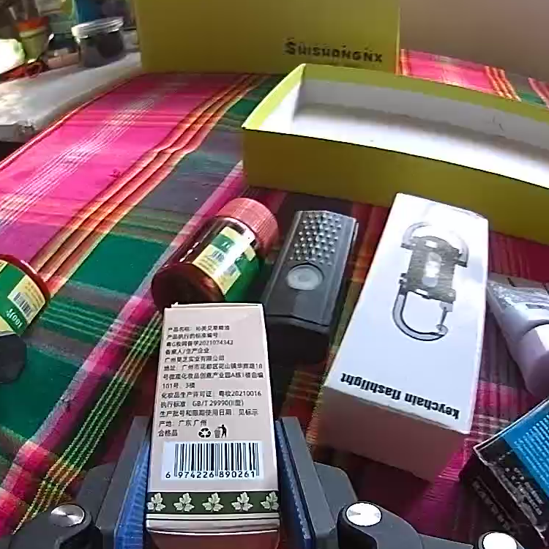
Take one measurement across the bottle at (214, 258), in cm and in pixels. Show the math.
True size ~ 2.7 cm
Opposite edges: (194, 238), (246, 290)
Size in pixels = sqrt((246 - 194)**2 + (290 - 238)**2) = 74 px
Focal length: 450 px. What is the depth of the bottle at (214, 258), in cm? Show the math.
Distance from the camera = focal length * true size / size in pixels = 450 * 2.7 / 74 = 16.4 cm
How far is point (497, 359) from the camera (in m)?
0.149
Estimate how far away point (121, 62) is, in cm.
52.0
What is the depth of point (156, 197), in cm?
24.7
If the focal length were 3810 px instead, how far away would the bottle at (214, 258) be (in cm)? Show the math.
Distance from the camera = focal length * true size / size in pixels = 3810 * 2.7 / 74 = 139.0 cm
